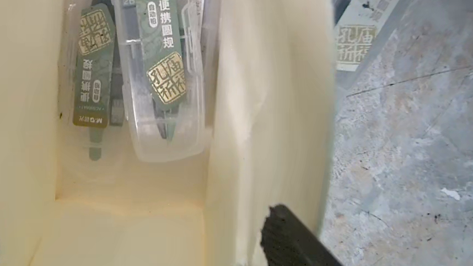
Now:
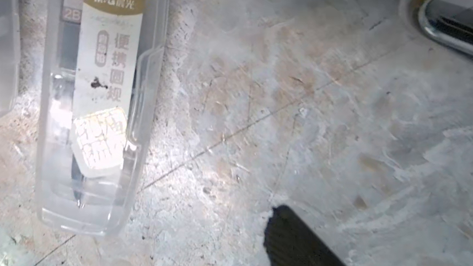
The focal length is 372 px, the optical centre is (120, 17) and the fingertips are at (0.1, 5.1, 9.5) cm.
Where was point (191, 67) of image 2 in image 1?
[408, 22]
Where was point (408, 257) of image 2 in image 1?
out of view
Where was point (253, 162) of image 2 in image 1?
[425, 100]
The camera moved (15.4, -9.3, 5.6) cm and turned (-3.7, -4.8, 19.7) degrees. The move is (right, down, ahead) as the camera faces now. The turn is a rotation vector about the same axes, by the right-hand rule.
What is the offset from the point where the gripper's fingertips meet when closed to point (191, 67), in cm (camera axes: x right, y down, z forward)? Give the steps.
Match in image 1: (408, 22)
Lens distortion: small
Without the rotation = (408, 22) rotated by (3.7, 4.8, -19.7) degrees = (443, -113)
Parallax in x = 443 - 191 = 252 px
Pixels from centre = 443 - 120 = 323 px
Depth = (focal length · move right - pixels from centre · move ahead) / parallax = (372 · 15.4 - 323 · 5.6) / 252 = (5728.8 - 1808.8) / 252 = 3920 / 252 = 15.6 cm
Right of the camera = (x - centre x) · depth / focal length = (191 - 120) · 15.6 / 372 = 3.0 cm
Down from the camera = (y - centre y) · depth / focal length = (67 - 17) · 15.6 / 372 = 2.1 cm
From the fingertips = (right, down, depth) - fingertips = (3.0, 2.1, 15.6) - (0.1, 5.1, 9.5) = (2.9, -3.0, 6.1) cm
Would closing now pinch that exact spot? no
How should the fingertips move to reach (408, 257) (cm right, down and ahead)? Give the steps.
Match in image 1: out of view, so can't triangulate
Estimated depth ≈ 15.3 cm
Right of the camera ≈ 11.9 cm
Down from the camera ≈ 9.3 cm
From the fingertips = (right, down, depth) - fingertips = (11.9, 9.3, 15.3) - (0.1, 5.1, 9.5) = (11.8, 4.2, 5.8) cm
Would closing now pinch that exact spot? no
